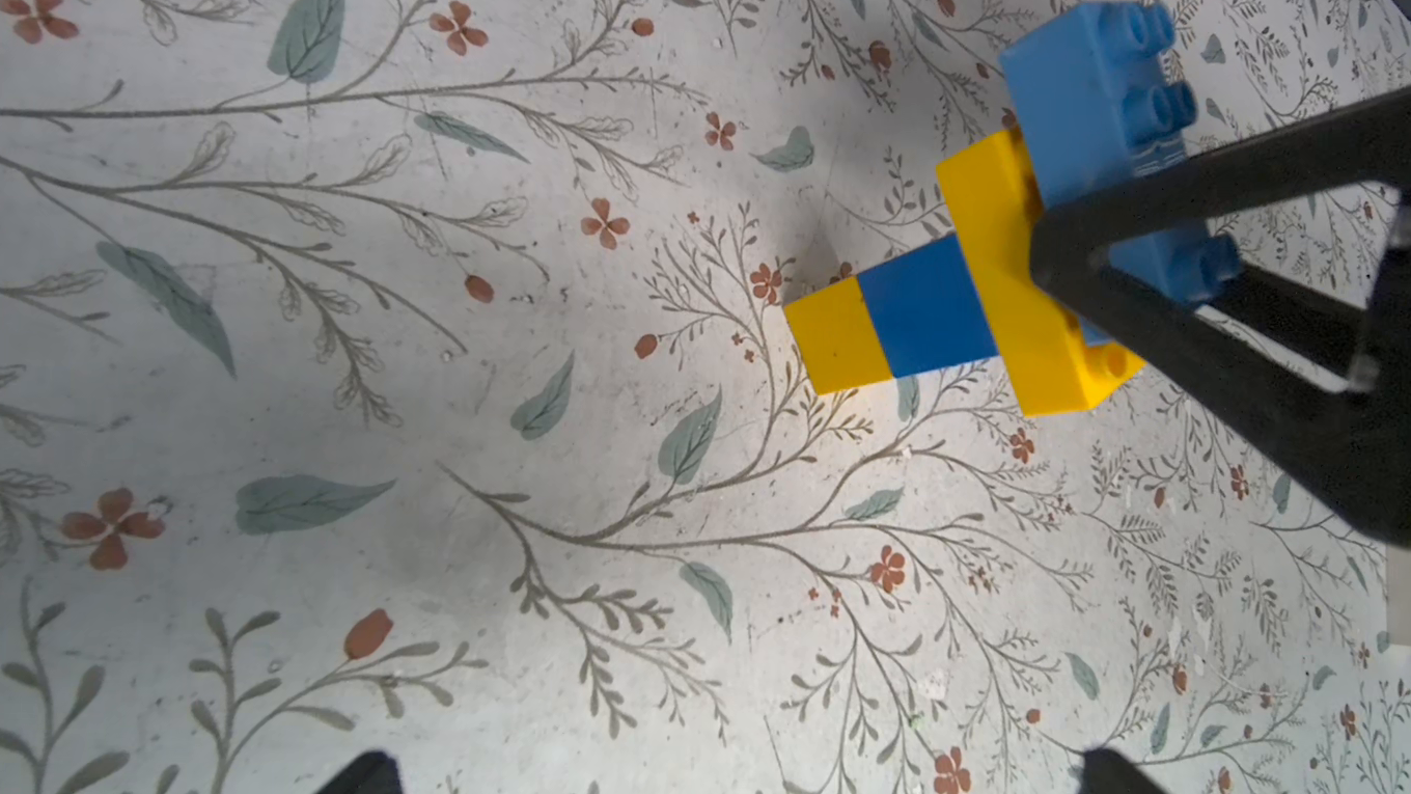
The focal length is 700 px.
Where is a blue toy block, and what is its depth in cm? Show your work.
Position in the image: (924, 304)
Endpoints: (904, 254), (946, 367)
Size in the image = √((946 - 904)² + (367 - 254)²) = 121 px
Real size ≈ 3.0 cm
Depth = focal length × real size / size in the image = 700 × 3.0 / 121 = 17.4 cm
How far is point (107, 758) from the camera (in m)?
0.14
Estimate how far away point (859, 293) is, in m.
0.20
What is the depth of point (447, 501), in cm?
17.7
